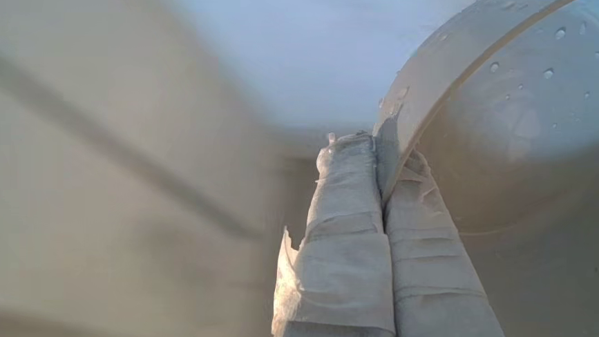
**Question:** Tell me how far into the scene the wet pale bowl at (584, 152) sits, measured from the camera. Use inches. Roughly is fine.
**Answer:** Along the camera's viewing axis, the wet pale bowl at (584, 152) is 7 in out.

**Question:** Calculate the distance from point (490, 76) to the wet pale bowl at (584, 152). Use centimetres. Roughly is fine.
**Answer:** The real-world distance between point (490, 76) and the wet pale bowl at (584, 152) is approximately 6 cm.

